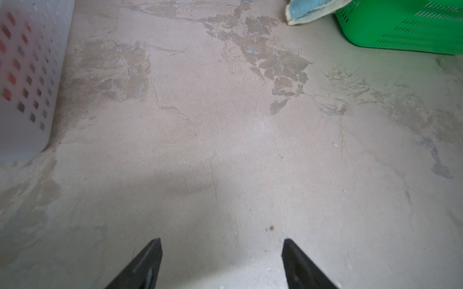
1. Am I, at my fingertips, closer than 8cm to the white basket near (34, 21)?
no
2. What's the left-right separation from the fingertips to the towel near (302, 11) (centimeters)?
That's 12.9cm right.
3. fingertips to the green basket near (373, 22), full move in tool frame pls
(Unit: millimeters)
Move 231mm right, 126mm up and 226mm forward.
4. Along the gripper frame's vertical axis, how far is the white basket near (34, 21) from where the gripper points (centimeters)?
Go 10.8cm up.
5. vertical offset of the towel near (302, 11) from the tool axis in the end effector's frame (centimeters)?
Go 14.2cm up.
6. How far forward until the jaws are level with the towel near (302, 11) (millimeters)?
That'd be 244mm.
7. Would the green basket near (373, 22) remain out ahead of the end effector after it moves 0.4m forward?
no
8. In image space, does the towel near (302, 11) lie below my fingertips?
No.
